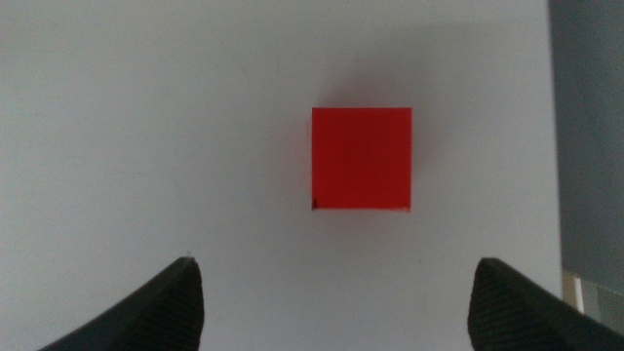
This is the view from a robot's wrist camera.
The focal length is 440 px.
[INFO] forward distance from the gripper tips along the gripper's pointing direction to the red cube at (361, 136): 10.5 centimetres
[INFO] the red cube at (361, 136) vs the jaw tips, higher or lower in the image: higher
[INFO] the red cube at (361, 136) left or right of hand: right
